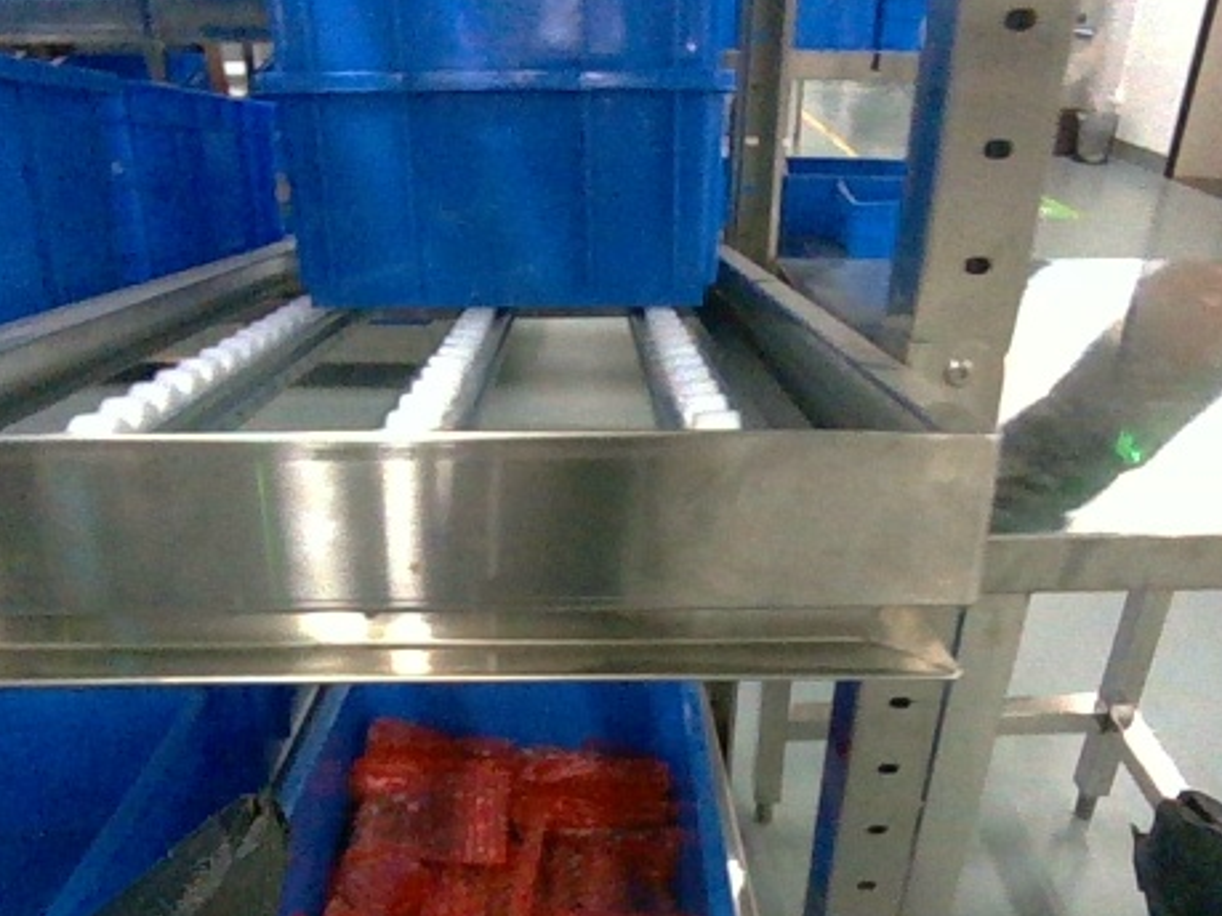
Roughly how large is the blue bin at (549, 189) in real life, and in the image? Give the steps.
Real size ≈ 32.1 cm
Endpoints: (293, 193), (718, 187)
Size in pixels = √((718 − 293)² + (193 − 187)²) = 425 px
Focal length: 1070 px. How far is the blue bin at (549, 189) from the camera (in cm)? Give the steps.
Depth = focal length × real size / size in pixels = 1070 × 32.1 / 425 = 80.8 cm
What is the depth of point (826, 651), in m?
0.420
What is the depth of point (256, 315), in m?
0.910
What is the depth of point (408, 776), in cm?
98.6
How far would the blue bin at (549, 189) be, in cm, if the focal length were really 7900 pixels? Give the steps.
Depth = focal length × real size / size in pixels = 7900 × 32.1 / 425 = 596.7 cm
